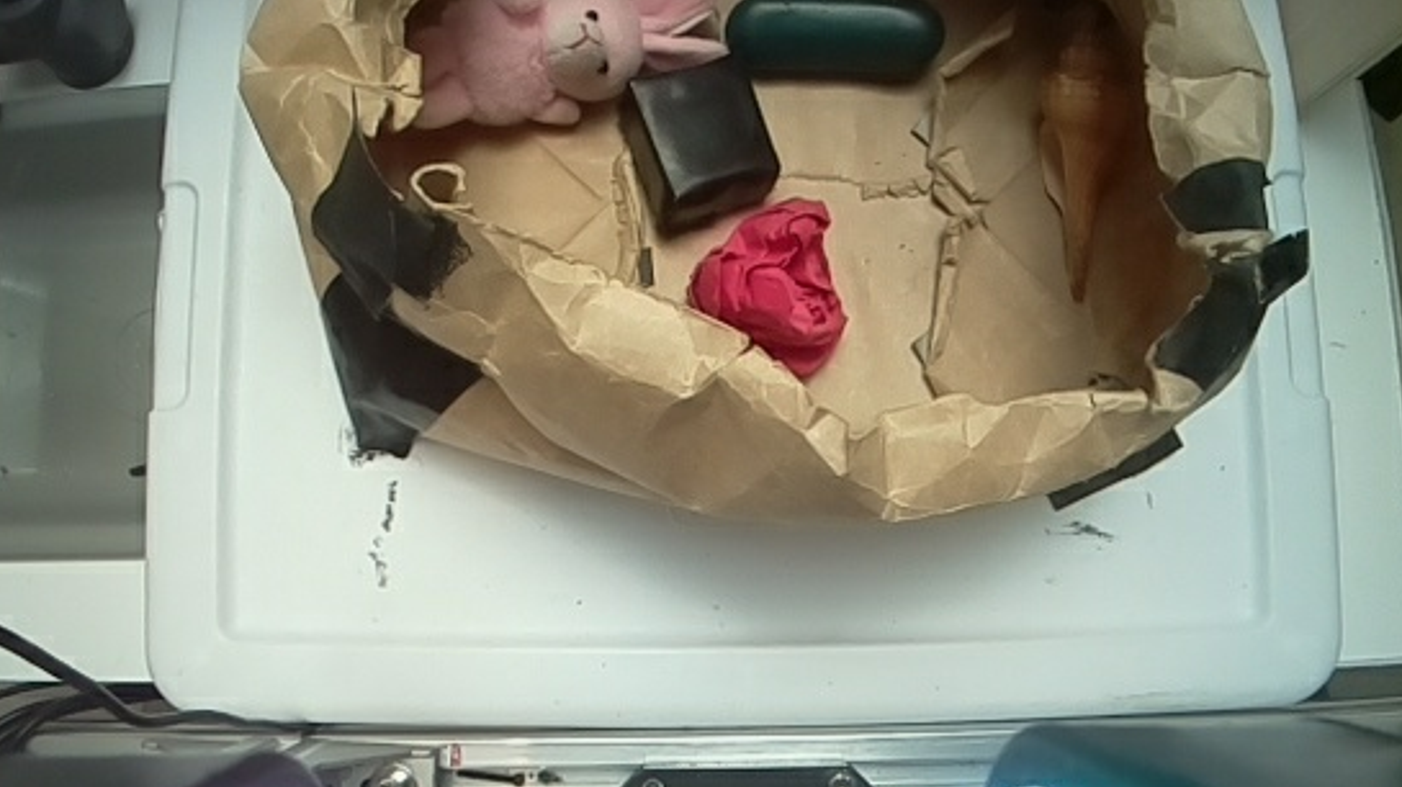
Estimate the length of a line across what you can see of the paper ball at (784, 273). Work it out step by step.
Actual size ~ 4.6 cm
Edge pixels: (729, 236), (846, 315)
Size in the image = sqrt((846 - 729)**2 + (315 - 236)**2) = 141 px
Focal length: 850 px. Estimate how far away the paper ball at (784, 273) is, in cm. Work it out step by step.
Depth = focal length * actual size / size in the image = 850 * 4.6 / 141 = 27.7 cm
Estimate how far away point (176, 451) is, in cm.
28.8
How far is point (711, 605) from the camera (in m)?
0.285
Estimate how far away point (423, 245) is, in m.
0.187
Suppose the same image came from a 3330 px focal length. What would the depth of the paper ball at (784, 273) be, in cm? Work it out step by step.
Depth = focal length * actual size / size in the image = 3330 * 4.6 / 141 = 108.6 cm
